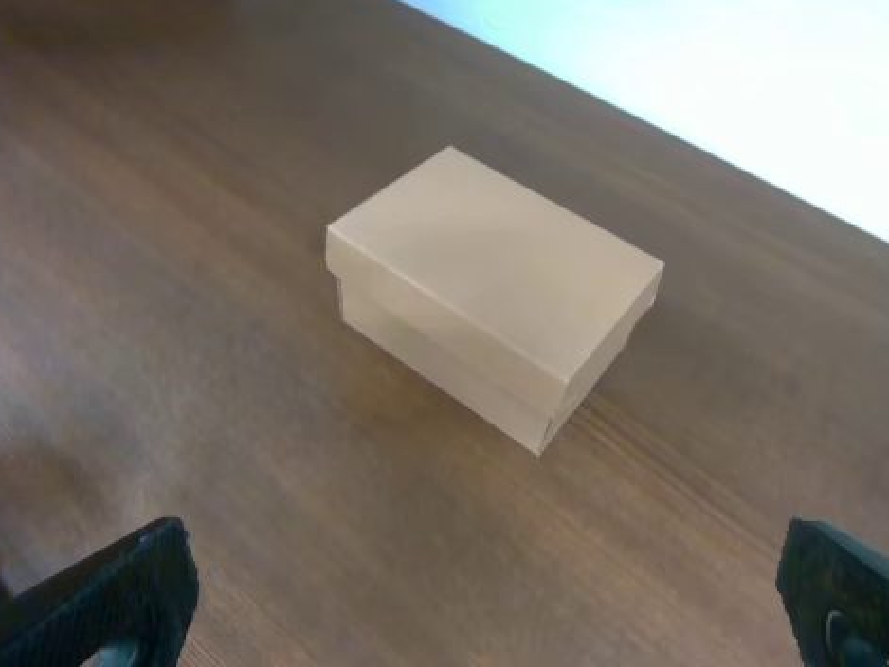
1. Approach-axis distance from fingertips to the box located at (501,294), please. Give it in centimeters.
30.1 centimeters.
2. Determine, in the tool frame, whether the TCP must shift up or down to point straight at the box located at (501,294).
Down.
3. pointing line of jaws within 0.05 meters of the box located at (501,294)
No.
